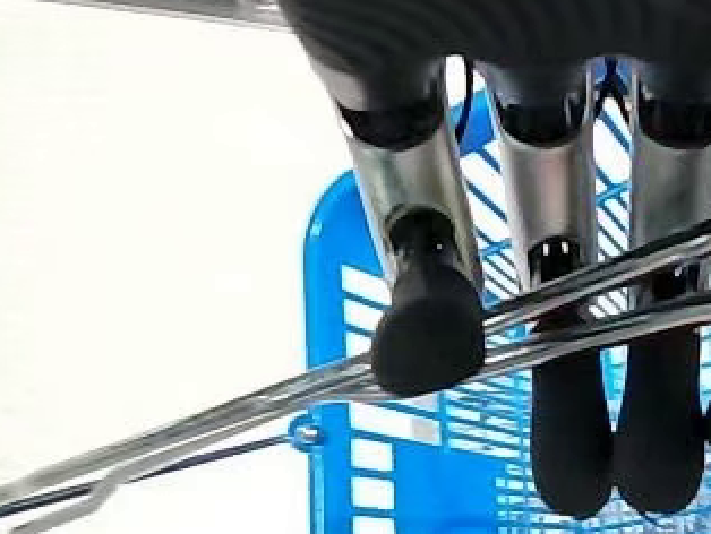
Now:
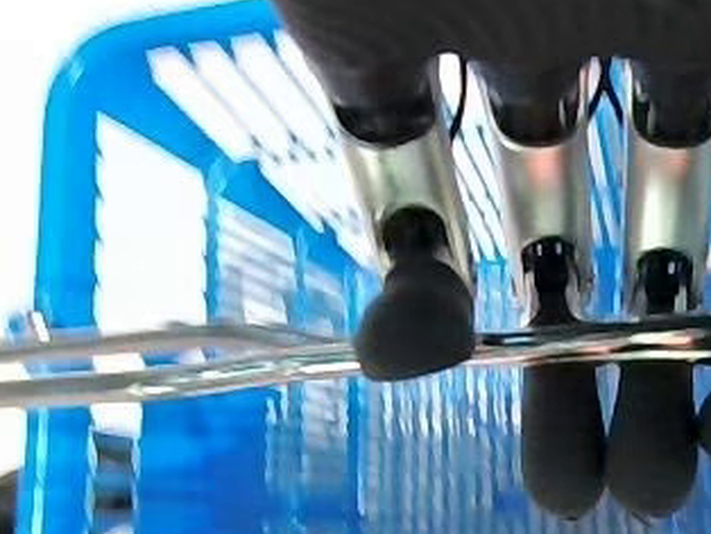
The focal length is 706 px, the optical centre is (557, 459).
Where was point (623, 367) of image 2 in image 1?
moved
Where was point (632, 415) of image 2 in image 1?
moved
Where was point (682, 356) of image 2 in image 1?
moved
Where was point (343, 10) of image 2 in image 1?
on the gripper
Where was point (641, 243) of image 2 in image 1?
moved
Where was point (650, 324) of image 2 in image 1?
moved
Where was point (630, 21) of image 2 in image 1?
on the gripper
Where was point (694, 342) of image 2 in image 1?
moved
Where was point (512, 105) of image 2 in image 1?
on the gripper
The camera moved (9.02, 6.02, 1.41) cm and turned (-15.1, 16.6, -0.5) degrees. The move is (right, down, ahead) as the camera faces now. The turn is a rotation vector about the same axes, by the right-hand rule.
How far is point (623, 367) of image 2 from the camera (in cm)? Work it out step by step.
Same point in image 1: it moved, so can't triangulate
Estimated depth ≈ 12.8 cm
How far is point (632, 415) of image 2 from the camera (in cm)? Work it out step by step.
Same point in image 1: it moved, so can't triangulate
Estimated depth ≈ 12.5 cm
